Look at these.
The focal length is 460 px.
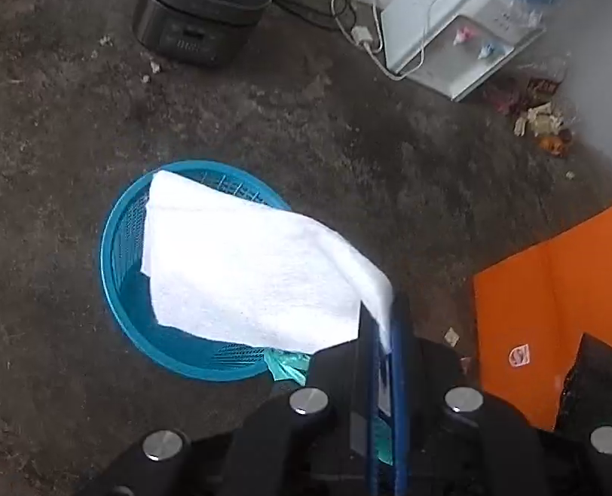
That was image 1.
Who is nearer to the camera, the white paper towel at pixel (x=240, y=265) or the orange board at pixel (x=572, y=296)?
In the depth comparison of the white paper towel at pixel (x=240, y=265) and the orange board at pixel (x=572, y=296), the closer one is the white paper towel.
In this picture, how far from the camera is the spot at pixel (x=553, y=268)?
The spot at pixel (x=553, y=268) lies at roughly 80.0cm from the camera.
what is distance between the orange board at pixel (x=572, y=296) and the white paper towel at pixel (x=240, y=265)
The distance from the orange board at pixel (x=572, y=296) to the white paper towel at pixel (x=240, y=265) is 77.5cm.
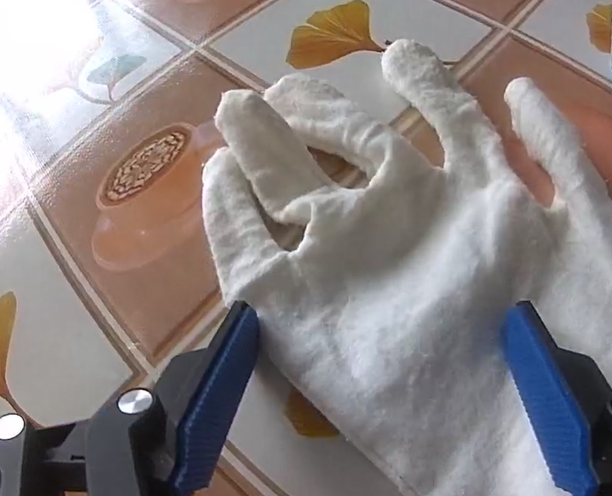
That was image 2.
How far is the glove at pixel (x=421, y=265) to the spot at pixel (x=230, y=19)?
The real-world distance between the glove at pixel (x=421, y=265) and the spot at pixel (x=230, y=19) is approximately 14.8cm.
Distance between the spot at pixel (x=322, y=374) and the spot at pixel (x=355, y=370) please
Taking depth into account, the spot at pixel (x=322, y=374) and the spot at pixel (x=355, y=370) are 0.9cm apart.
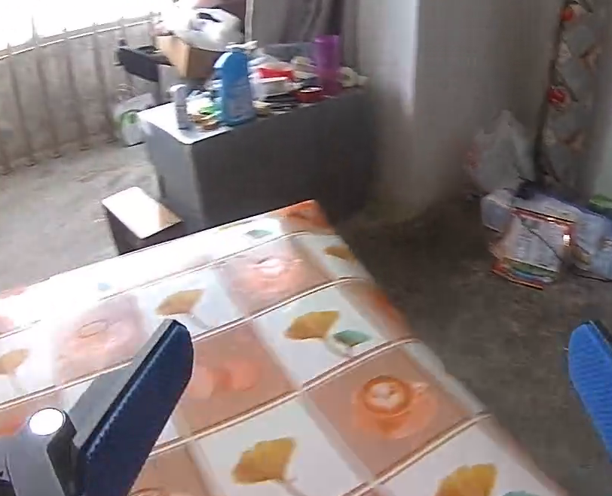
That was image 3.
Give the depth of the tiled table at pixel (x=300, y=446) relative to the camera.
The z-distance from the camera to the tiled table at pixel (x=300, y=446) is 29.8cm.
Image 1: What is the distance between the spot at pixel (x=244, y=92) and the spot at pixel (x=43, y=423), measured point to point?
The Euclidean distance from the spot at pixel (x=244, y=92) to the spot at pixel (x=43, y=423) measures 69.3cm.
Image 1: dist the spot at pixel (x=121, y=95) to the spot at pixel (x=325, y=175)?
The Euclidean distance from the spot at pixel (x=121, y=95) to the spot at pixel (x=325, y=175) measures 42.1cm.
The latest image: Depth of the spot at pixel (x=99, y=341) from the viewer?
The spot at pixel (x=99, y=341) is at a depth of 38.8cm.
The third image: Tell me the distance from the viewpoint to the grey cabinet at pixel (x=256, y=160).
The distance from the camera to the grey cabinet at pixel (x=256, y=160) comes out to 112.1cm.
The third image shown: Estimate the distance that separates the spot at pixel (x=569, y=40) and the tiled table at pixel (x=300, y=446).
The segment joining the spot at pixel (x=569, y=40) and the tiled table at pixel (x=300, y=446) has a length of 135.8cm.
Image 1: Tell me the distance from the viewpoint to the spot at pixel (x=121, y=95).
The distance from the camera to the spot at pixel (x=121, y=95) is 74.4cm.
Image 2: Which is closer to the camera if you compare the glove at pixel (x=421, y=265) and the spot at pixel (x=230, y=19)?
Between the glove at pixel (x=421, y=265) and the spot at pixel (x=230, y=19), the one closer to the camera is the glove at pixel (x=421, y=265).
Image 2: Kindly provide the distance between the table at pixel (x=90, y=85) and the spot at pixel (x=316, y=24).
The segment joining the table at pixel (x=90, y=85) and the spot at pixel (x=316, y=24) has a length of 10.9cm.
